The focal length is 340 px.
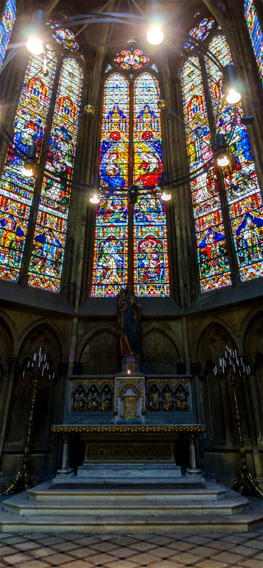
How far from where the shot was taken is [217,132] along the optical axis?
1067cm

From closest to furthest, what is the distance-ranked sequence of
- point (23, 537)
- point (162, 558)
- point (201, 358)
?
point (162, 558) < point (23, 537) < point (201, 358)

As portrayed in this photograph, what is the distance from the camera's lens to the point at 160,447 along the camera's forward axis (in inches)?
260

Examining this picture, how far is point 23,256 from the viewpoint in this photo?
30.1 feet

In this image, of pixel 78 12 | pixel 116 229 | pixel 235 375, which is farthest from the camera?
pixel 78 12

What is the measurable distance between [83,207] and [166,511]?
828 centimetres

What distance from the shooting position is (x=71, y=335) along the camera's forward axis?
9.26m

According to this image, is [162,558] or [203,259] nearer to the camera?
[162,558]

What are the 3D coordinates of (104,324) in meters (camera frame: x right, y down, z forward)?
(-0.73, 1.11, 9.43)

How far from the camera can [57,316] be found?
9.11m

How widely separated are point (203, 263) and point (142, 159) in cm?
443

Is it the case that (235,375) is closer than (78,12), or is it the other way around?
(235,375)

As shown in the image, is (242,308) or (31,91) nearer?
(242,308)

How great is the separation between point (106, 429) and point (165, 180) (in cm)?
473

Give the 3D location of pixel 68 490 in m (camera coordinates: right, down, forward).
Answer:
(-0.95, 3.11, 5.18)

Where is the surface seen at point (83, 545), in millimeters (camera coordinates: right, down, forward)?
(-537, 2925, 3855)

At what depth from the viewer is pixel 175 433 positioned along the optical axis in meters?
6.46

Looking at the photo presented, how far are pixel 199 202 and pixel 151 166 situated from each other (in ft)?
7.47

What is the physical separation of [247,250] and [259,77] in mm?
5077

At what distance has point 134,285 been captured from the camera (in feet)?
32.7

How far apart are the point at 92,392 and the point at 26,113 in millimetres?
8711

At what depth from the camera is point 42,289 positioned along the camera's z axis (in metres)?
9.32

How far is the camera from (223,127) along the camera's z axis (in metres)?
10.6
